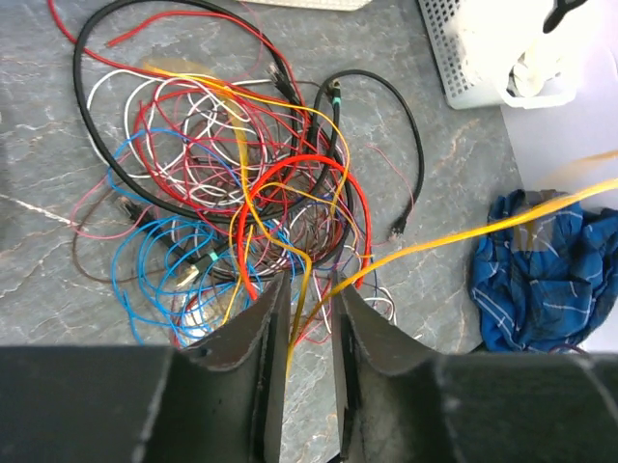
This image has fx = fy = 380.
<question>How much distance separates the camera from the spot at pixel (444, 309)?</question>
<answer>20.8 in.</answer>
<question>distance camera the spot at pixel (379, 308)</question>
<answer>4.0 in.</answer>
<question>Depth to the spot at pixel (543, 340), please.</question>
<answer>22.2 in.</answer>
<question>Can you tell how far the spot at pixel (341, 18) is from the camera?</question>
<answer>19.7 in.</answer>
